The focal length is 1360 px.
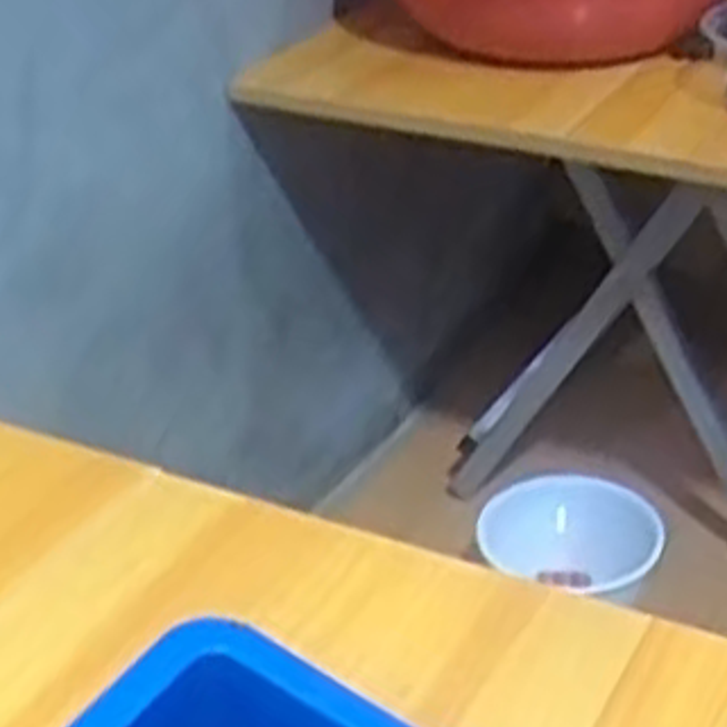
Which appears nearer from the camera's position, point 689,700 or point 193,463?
point 689,700

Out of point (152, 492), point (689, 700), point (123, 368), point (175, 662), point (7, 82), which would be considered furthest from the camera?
point (123, 368)

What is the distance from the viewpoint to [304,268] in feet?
4.41

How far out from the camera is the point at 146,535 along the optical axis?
0.62 metres

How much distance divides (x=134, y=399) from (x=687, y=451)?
66.3 cm

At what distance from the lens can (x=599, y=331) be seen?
1.40m

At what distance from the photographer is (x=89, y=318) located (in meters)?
1.11

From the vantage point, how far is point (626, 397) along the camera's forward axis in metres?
1.50

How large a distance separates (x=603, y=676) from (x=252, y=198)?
79.4 centimetres

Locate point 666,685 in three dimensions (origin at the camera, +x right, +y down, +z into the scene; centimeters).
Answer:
(12.2, 12.9, 53.3)

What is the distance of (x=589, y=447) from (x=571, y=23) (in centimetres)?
55.9

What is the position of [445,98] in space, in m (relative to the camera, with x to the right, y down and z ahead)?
(0.077, -0.248, 1.290)

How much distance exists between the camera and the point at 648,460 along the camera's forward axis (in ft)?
5.21

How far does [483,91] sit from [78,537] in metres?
0.77

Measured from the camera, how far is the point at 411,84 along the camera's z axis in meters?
1.29

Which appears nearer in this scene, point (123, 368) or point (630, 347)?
point (123, 368)

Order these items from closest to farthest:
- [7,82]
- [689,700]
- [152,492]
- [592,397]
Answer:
[689,700], [152,492], [7,82], [592,397]

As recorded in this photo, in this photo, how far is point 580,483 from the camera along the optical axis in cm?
132.0

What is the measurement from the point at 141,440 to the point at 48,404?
0.437ft

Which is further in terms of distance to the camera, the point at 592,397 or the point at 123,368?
the point at 592,397

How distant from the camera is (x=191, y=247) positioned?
1.22 metres

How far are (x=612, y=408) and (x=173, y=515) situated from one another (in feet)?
3.19

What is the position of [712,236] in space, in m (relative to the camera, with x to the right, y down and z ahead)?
(0.382, -0.139, 1.479)
